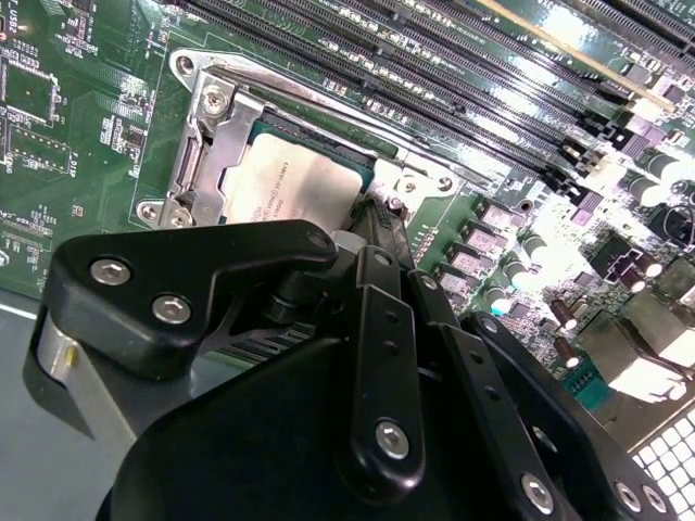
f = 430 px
> Depth of the point at (528,369) from the viewer? Answer in meters. Leave out the unit.
0.109
> Depth of the point at (337,263) from the viewer? Answer in meters. Leave out the unit.
0.121
> Depth of the point at (306,454) from the viewer? Answer in meters. Leave out the unit.
0.065
> Depth of the point at (488,384) from the viewer? Answer in meters. Leave out the unit.
0.088
> Depth of the point at (438,267) from the viewer? Answer in meters. Leave out the unit.
0.173
> Depth of the point at (95,240) from the viewer? Answer in meters. Leave out the unit.
0.077
> Find the depth of the point at (155,37). Answer in meters. Leave out the unit.
0.132
> How far apart, point to point, are the point at (155,37) and the point at (95,240)? Answer in meters. Leave out the unit.
0.086
